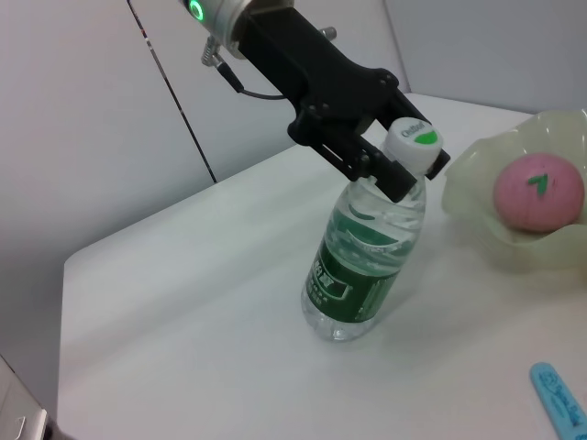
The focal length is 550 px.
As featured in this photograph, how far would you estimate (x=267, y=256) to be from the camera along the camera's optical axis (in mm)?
593

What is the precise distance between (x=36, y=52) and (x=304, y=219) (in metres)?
0.43

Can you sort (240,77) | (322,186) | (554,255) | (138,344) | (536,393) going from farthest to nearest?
(240,77)
(322,186)
(138,344)
(554,255)
(536,393)

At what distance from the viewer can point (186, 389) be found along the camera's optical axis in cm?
44.7

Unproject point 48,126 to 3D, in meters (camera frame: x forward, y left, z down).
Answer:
(0.775, 0.347, -0.132)

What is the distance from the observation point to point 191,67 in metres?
0.83

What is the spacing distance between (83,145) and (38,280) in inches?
8.34

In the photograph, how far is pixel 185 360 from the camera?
0.48m

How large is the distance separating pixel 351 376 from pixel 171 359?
7.02 inches

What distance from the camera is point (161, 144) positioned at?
2.782 ft

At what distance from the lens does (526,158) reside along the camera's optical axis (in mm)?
454

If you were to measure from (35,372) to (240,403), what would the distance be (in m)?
0.59

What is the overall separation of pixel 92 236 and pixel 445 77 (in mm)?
570

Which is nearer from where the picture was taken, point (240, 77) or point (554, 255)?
point (554, 255)

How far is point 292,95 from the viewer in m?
0.36

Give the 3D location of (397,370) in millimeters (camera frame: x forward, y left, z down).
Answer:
(382, -67, 103)

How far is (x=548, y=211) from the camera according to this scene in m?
0.43

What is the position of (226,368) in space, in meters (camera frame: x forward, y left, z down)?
(0.451, 0.060, 0.119)

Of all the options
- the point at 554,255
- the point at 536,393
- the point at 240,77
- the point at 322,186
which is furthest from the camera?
the point at 240,77

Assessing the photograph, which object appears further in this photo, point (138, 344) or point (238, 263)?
point (238, 263)

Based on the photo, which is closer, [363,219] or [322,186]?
[363,219]

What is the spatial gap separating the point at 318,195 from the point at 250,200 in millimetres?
110

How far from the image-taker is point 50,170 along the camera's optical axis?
2.596ft
